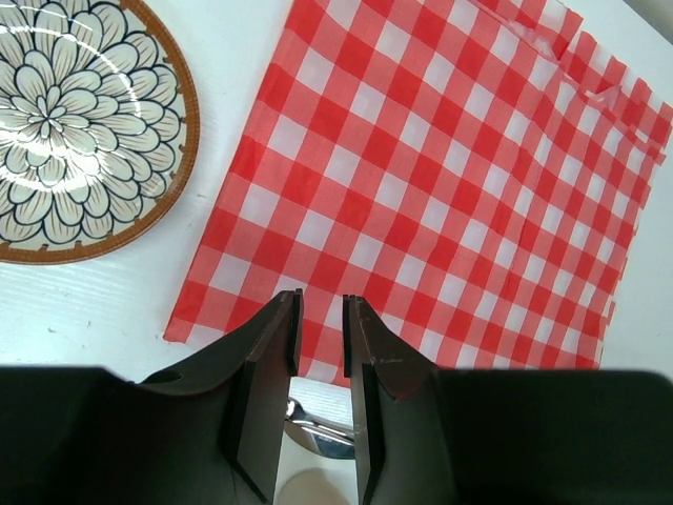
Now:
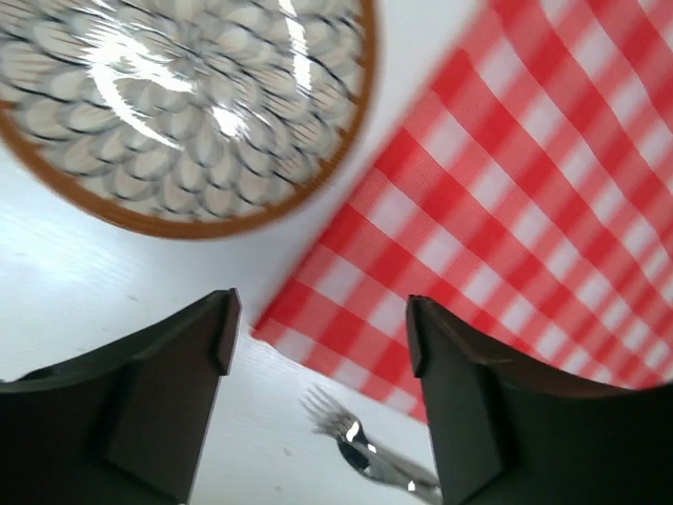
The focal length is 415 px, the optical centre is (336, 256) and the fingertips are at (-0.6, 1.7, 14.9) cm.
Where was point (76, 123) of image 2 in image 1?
out of view
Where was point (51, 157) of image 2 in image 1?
out of view
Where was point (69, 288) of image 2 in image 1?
out of view
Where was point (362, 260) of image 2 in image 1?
[245, 252]
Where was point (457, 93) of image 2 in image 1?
[283, 98]
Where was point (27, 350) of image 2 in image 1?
out of view
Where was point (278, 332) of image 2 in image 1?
[186, 330]
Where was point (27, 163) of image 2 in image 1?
out of view
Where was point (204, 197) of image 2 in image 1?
[83, 226]
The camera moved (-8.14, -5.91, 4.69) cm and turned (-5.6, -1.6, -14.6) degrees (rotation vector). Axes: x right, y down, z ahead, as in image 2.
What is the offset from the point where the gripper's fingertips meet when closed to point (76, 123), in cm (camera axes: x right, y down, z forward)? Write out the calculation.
In image 1: out of view, so can't triangulate
Estimated depth ~ 22.3 cm
Right of the camera ~ -14.2 cm
Down from the camera ~ -7.2 cm
Offset = (right, down, depth) - fingertips = (-14.2, -7.2, 22.3) - (-0.6, 1.7, 14.9) = (-13.6, -8.9, 7.4) cm
Is that point where the fingertips would close? no
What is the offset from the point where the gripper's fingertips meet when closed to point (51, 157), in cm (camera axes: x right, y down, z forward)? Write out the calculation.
In image 1: out of view, so can't triangulate
Estimated depth ~ 21.2 cm
Right of the camera ~ -14.8 cm
Down from the camera ~ -5.1 cm
Offset = (right, down, depth) - fingertips = (-14.8, -5.1, 21.2) - (-0.6, 1.7, 14.9) = (-14.2, -6.8, 6.3) cm
Is that point where the fingertips would close? no
